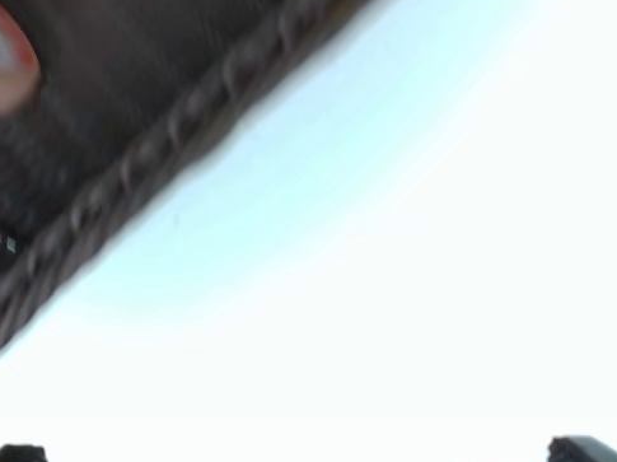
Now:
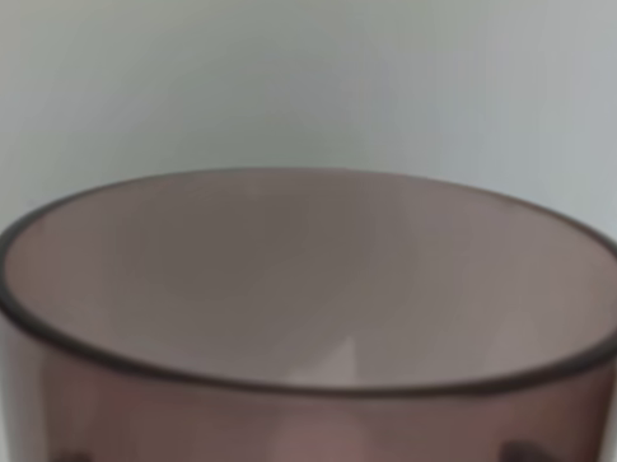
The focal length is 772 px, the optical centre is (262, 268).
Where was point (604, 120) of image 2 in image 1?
out of view
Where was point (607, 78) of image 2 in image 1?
out of view
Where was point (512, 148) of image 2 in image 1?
out of view
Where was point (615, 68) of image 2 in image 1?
out of view
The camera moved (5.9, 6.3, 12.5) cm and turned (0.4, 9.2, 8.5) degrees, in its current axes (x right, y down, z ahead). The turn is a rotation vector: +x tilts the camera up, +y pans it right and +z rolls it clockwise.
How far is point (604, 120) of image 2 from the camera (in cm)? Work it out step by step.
Match in image 1: out of view, so can't triangulate
Estimated depth ≈ 15.6 cm
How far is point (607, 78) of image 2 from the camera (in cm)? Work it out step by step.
Match in image 1: out of view, so can't triangulate
Estimated depth ≈ 15.4 cm
